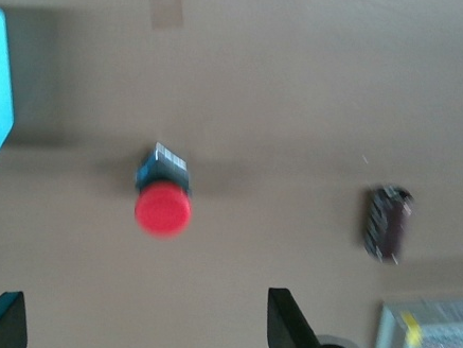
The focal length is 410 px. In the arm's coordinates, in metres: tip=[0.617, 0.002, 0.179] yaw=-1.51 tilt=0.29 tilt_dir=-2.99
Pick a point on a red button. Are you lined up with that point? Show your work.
Red button: pixel (163, 204)
Spot straight below the gripper: (154, 137)
Error right in the picture ≈ 0.006 m
Error up in the picture ≈ -0.020 m
Picture right, in the arm's axes = (cos(yaw), sin(yaw)) = (cos(-1.51), sin(-1.51)) = (0.061, -0.998)
Picture up, in the arm's axes = (-sin(yaw), cos(yaw)) = (0.998, 0.061)
Move = error right × picture right + error up × picture up = 0.006 × (0.061, -0.998) + (-0.020) × (0.998, 0.061) = (-0.020, -0.007) m
Target = tip + move = (0.617, 0.002) + (-0.020, -0.007) = (0.597, -0.005) m
Distance to move = √((-0.020)² + (-0.007)²) = 0.021 m
Lined up (within 0.02 m)? 0.021 ≥ 0.02, so no
